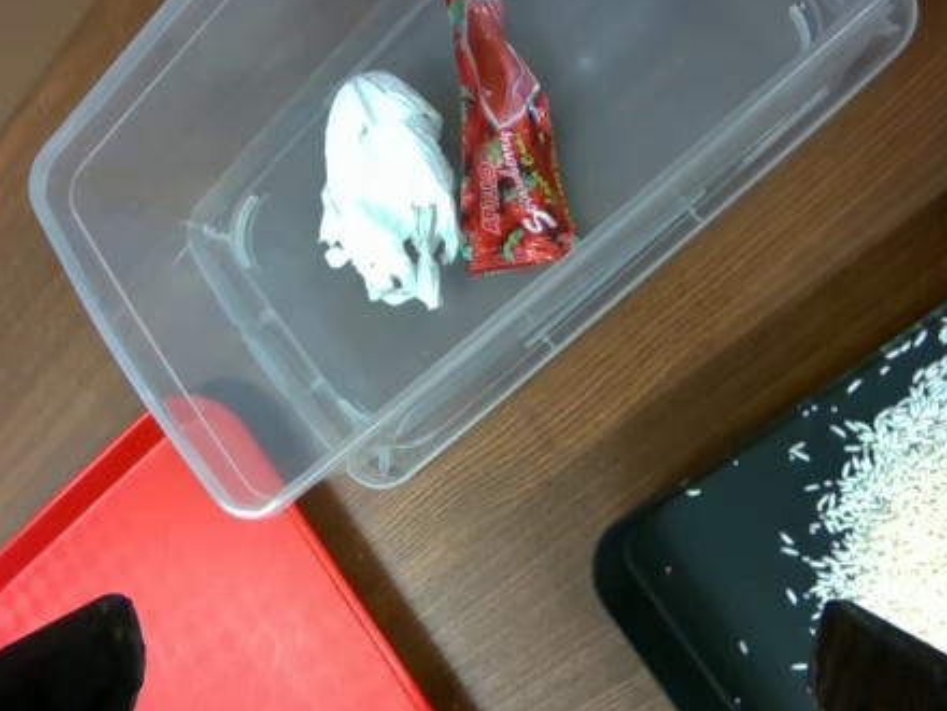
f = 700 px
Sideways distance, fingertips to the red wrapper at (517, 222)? Right 0.017 m
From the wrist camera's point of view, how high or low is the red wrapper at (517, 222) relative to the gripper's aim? Up 0.003 m
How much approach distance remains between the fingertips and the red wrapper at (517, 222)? Approx. 0.240 m
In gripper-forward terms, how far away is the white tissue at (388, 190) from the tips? Approx. 0.254 m
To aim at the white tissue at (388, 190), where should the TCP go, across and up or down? Left 0.042 m, then up 0.015 m
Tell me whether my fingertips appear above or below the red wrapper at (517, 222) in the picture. Below
